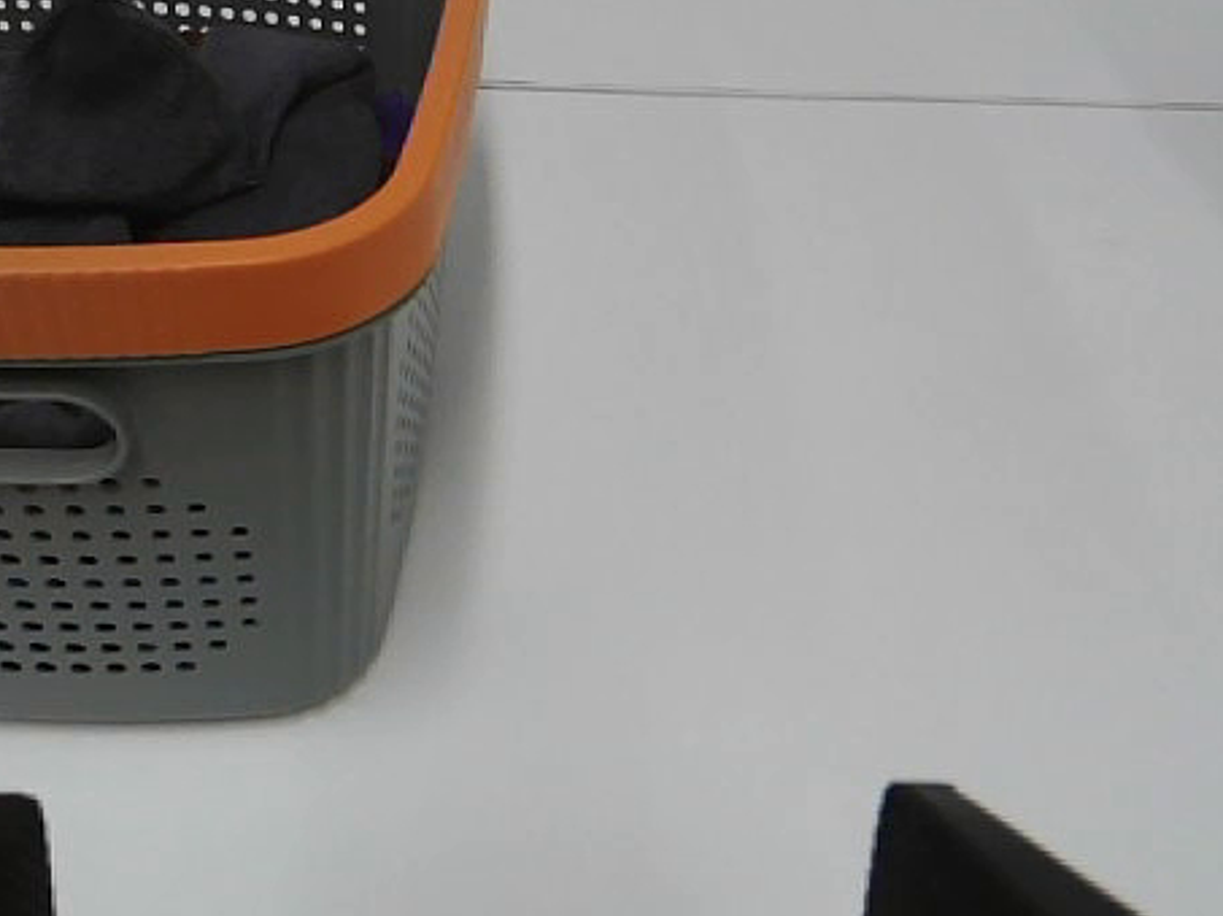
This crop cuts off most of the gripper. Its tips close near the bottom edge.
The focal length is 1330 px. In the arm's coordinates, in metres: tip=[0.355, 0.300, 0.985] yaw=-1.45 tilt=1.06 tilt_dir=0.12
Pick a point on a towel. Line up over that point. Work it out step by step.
Towel: pixel (155, 128)
Where the gripper would land: below the picture
Offset right in the picture: about -0.095 m
Offset up in the picture: about 0.338 m
Picture right, in the arm's axes = (cos(yaw), sin(yaw)) = (cos(-1.45), sin(-1.45)) = (0.121, -0.993)
Picture up, in the arm's axes = (-sin(yaw), cos(yaw)) = (0.993, 0.121)
Move = offset right * picture right + offset up * picture up = -0.095 * (0.121, -0.993) + 0.338 * (0.993, 0.121) = (0.324, 0.135) m
Target = tip + move = (0.355, 0.300) + (0.324, 0.135) = (0.679, 0.435) m
Distance to move = sqrt(0.324^2 + 0.135^2) = 0.351 m
Lined up to begin with (within 0.02 m)? 0.351 >= 0.02, so no
